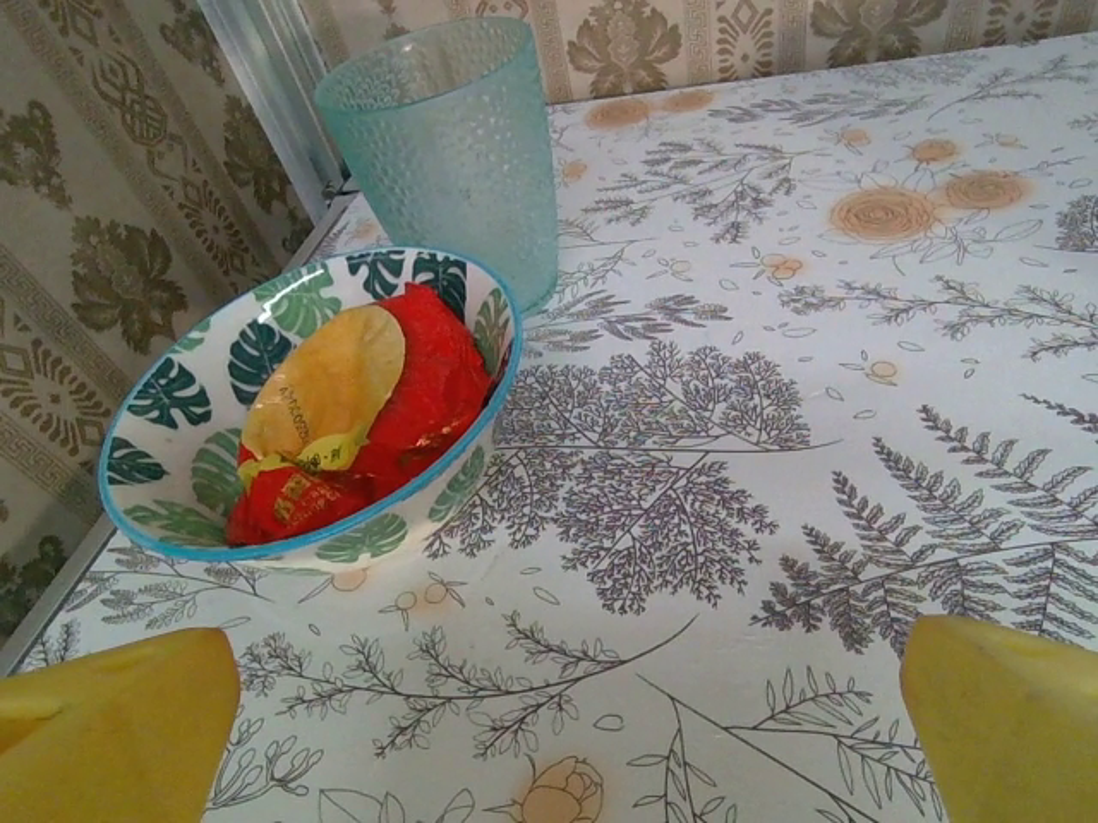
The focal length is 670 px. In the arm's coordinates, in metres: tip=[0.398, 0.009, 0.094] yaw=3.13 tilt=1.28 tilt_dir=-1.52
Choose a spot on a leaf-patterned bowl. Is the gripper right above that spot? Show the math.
Leaf-patterned bowl: pixel (170, 498)
Going straight down, the gripper lands at: (634, 819)
Gap right in the image ~ -0.119 m
Gap up in the image ~ 0.074 m
Image right, in the arm's axes = (cos(yaw), sin(yaw)) = (cos(3.13), sin(3.13)) = (-1.000, 0.012)
Image up, in the arm's axes = (-sin(yaw), cos(yaw)) = (-0.012, -1.000)
Move = gap right * image right + gap up * image up = -0.119 * (-1.000, 0.012) + 0.074 * (-0.012, -1.000) = (0.118, -0.075) m
Target = tip + move = (0.398, 0.009) + (0.118, -0.075) = (0.516, -0.066) m
Length of the move = sqrt(0.118**2 + (-0.075)**2) = 0.140 m
Lined up (within 0.02 m)? 0.140 >= 0.02, so no
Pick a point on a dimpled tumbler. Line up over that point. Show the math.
Dimpled tumbler: pixel (453, 146)
Going straight down, the gripper lands at: (634, 819)
Gap right in the image ~ -0.033 m
Gap up in the image ~ 0.167 m
Image right, in the arm's axes = (cos(yaw), sin(yaw)) = (cos(3.13), sin(3.13)) = (-1.000, 0.012)
Image up, in the arm's axes = (-sin(yaw), cos(yaw)) = (-0.012, -1.000)
Move = gap right * image right + gap up * image up = -0.033 * (-1.000, 0.012) + 0.167 * (-0.012, -1.000) = (0.031, -0.167) m
Target = tip + move = (0.398, 0.009) + (0.031, -0.167) = (0.429, -0.158) m
Length of the move = sqrt(0.031**2 + (-0.167)**2) = 0.170 m
Lined up to begin with (within 0.02 m)? 0.170 >= 0.02, so no
